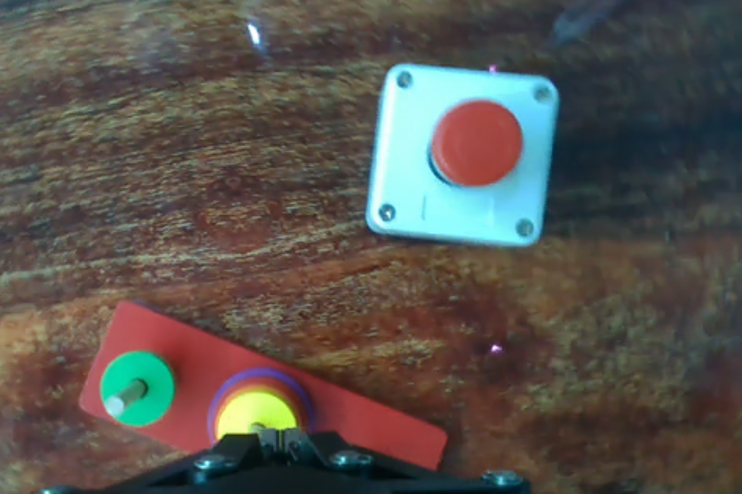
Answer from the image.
Question: An arm moving in from the image's right side grabs the first object it reaches horizontally. Which is it, the tiny yellow disc at column 243, row 413 or the red push button at column 461, row 156?
Answer: The red push button

Question: Panning which way, right or left, would be a mistake if you want the tiny yellow disc at column 243, row 413 centred in the shot?
Answer: Right

Question: Going from the bottom of the image toward the top, which do you get to later: the red push button at column 461, row 156 or the green disc at column 135, row 389?
Answer: The red push button

Question: If I drag the green disc at column 135, row 389 straight toward the red push button at column 461, row 156, which way does it move in the image, left or right?
Answer: Right

